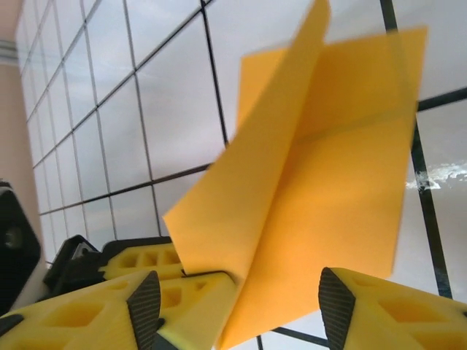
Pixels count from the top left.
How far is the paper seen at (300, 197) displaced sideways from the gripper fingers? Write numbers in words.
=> right: three centimetres
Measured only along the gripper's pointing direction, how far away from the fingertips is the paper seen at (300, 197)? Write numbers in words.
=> six centimetres
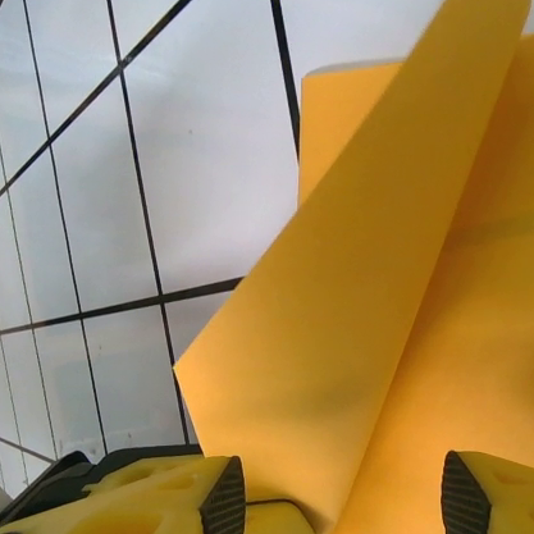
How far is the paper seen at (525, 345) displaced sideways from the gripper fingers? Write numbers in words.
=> right: four centimetres
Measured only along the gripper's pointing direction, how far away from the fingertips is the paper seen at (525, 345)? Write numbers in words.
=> two centimetres
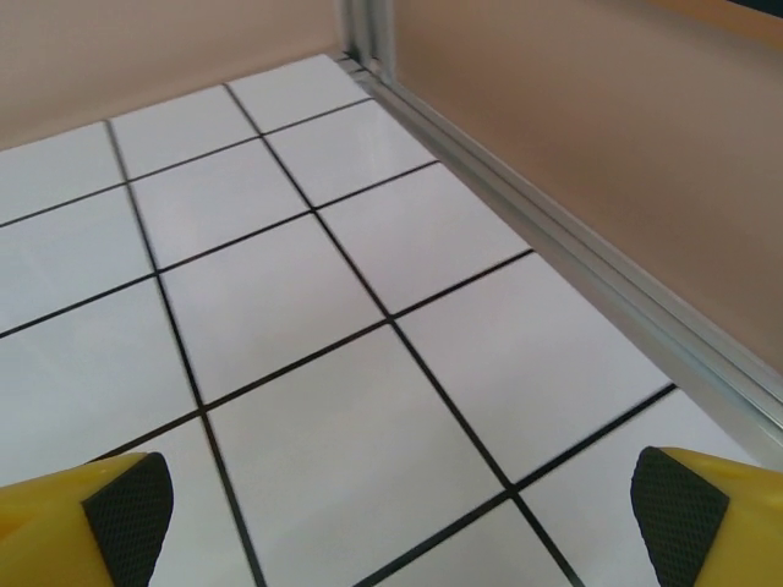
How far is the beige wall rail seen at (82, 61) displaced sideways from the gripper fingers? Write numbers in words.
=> left: twenty-five centimetres
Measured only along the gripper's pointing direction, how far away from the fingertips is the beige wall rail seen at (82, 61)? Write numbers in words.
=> thirty-six centimetres
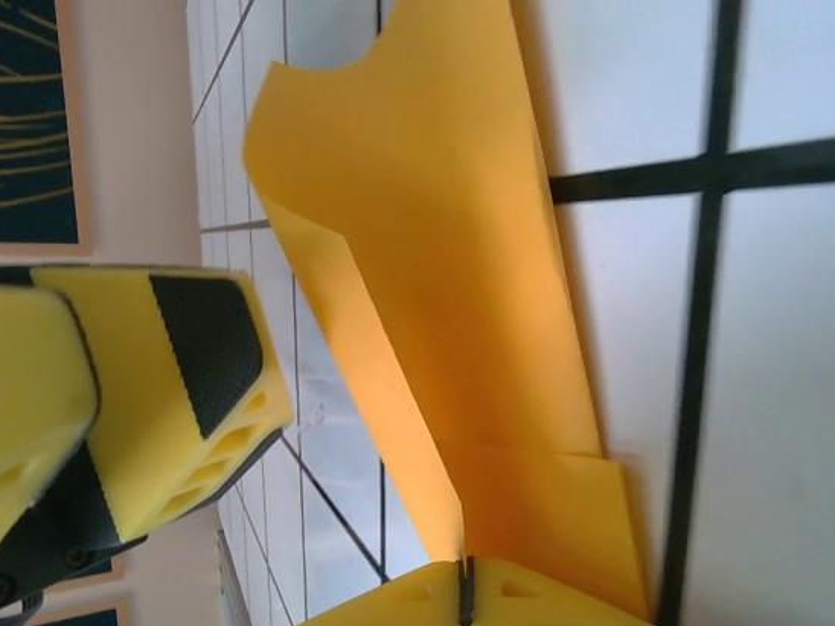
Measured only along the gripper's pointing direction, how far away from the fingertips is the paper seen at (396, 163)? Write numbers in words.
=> seven centimetres
